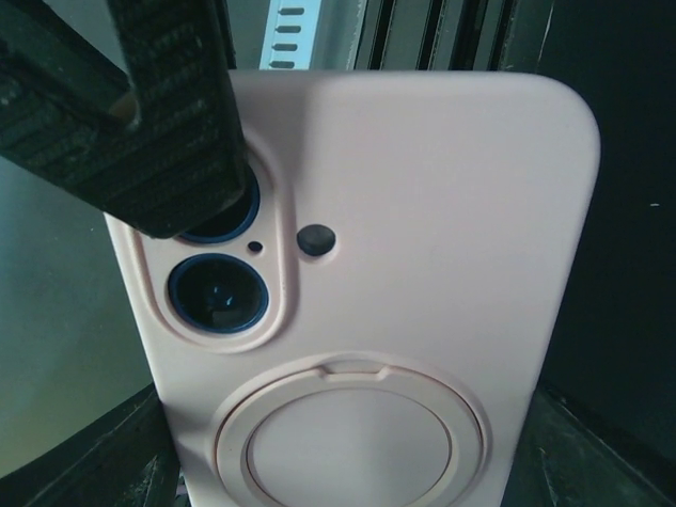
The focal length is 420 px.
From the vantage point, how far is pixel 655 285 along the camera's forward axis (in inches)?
7.53

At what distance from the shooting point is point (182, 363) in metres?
0.074

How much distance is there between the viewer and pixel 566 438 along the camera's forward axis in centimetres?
7.2

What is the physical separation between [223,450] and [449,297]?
0.165ft

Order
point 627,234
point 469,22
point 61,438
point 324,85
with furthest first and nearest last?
point 61,438, point 469,22, point 627,234, point 324,85

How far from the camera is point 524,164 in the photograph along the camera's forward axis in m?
0.063

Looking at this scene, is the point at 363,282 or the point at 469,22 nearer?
the point at 363,282

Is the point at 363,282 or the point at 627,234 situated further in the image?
the point at 627,234

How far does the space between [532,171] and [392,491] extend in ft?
0.231

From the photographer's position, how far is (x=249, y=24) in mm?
280

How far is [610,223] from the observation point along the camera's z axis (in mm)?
198

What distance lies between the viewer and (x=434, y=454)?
8.4 centimetres

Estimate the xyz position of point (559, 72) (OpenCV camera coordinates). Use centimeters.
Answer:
(10.9, -8.9, 20.5)

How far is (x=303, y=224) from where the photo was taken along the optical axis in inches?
2.57

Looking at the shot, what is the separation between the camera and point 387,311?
0.233 ft

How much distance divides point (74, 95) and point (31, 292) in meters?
0.455

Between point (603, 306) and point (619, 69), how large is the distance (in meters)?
0.112

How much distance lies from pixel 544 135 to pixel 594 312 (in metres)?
0.175

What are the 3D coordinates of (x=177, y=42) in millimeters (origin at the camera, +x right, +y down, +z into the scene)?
(-17, -22, 43)

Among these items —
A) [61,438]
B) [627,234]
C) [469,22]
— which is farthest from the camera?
[61,438]

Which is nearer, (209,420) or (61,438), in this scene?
(209,420)

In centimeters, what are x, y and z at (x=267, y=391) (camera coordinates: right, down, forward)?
(-1.3, 2.5, 7.5)
